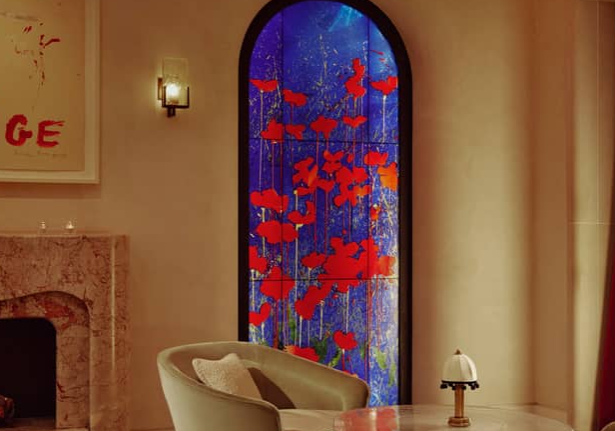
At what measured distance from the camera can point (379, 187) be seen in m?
5.23

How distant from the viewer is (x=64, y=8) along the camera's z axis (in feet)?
15.0

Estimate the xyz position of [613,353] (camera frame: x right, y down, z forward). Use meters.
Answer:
(1.70, 0.77, 5.16)

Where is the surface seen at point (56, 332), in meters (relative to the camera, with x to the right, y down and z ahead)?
(-1.18, 0.55, 4.27)

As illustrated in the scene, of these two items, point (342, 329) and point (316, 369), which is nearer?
point (316, 369)

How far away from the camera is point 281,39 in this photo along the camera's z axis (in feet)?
16.5

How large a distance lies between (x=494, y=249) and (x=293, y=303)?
1296 millimetres

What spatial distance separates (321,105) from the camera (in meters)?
5.09

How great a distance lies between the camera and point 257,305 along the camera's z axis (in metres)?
4.96

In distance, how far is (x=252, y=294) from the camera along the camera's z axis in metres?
4.96

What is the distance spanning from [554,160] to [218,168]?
2007mm

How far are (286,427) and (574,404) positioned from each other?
2348mm

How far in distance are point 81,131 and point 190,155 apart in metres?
0.58

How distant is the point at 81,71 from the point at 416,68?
193 cm

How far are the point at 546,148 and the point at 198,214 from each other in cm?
214

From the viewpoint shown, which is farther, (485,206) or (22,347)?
(485,206)

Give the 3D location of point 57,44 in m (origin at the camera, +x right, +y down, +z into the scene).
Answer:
(-1.25, -0.86, 4.55)

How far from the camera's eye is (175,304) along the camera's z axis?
4.76m

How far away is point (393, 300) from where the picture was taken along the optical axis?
17.3 ft

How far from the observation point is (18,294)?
4.15 meters

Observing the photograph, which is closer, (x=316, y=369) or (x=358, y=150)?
(x=316, y=369)
